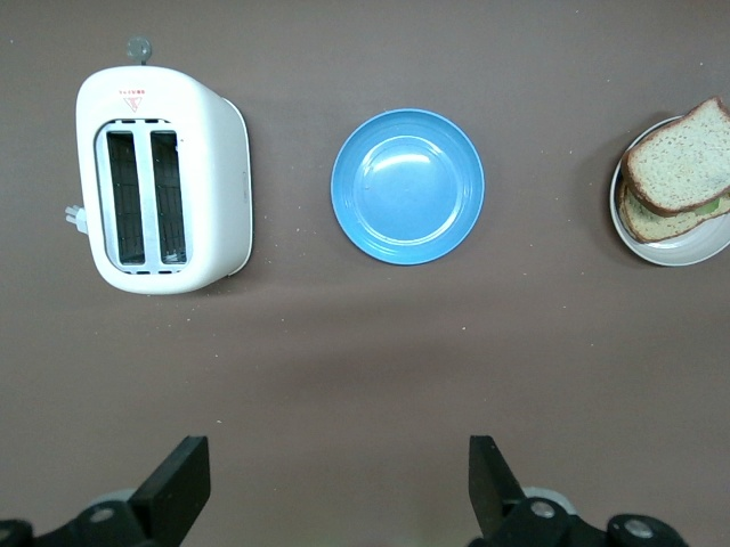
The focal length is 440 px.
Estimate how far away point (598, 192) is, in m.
0.60
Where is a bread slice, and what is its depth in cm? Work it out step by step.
Pixel: (675, 171)
Opposite edges: (664, 125), (710, 201)
Span in pixels = sqrt((710 - 664)**2 + (201 - 125)**2) = 89 px
True span ~ 10.9 cm
Distance = focal length * true span / span in pixels = 440 * 10.9 / 89 = 53.9 cm
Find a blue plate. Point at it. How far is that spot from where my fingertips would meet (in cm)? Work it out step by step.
Where the fingertips would meet: at (340, 445), depth ~ 16.4 cm
Blue plate: at (406, 173), depth ~ 58.1 cm
Ahead = object depth - fingertip depth = 58.1 - 16.4 = 41.7 cm
Right of the fingertips ~ 6.0 cm
Down from the fingertips ~ -20.0 cm
Distance = sqrt(ahead**2 + right**2 + down**2) = sqrt(41.7**2 + 6.0**2 + (-20.0)**2) = 46.6 cm
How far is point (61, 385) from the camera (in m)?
0.62
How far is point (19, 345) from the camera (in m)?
0.61
